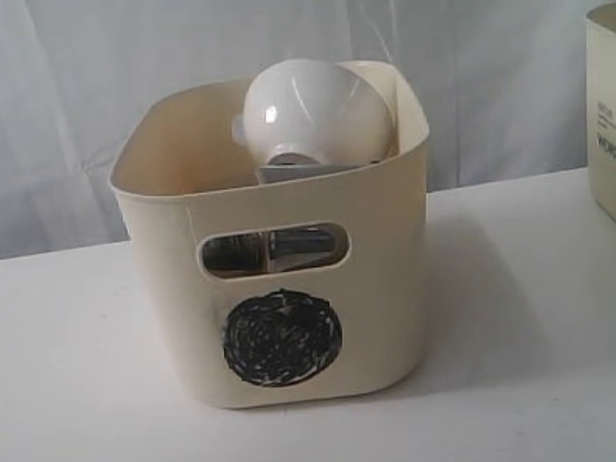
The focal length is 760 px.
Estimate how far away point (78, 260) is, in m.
0.714
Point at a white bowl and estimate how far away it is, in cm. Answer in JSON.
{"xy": [311, 111], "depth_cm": 50.7}
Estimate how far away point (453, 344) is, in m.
0.487
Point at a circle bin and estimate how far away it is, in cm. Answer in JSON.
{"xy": [260, 333], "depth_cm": 42.2}
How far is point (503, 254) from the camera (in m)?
0.584
